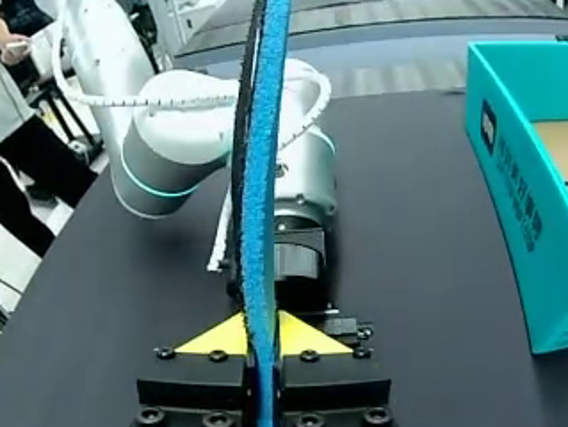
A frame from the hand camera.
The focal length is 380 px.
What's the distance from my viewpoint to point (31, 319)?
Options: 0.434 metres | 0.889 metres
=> 0.434 metres
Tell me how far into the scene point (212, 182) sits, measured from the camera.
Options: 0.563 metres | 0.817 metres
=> 0.563 metres
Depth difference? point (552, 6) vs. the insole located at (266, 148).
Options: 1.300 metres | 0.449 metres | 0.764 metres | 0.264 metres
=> 0.764 metres
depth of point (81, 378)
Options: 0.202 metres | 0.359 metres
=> 0.359 metres
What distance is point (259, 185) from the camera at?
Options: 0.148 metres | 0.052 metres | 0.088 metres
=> 0.088 metres
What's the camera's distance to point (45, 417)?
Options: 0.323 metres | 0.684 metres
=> 0.323 metres
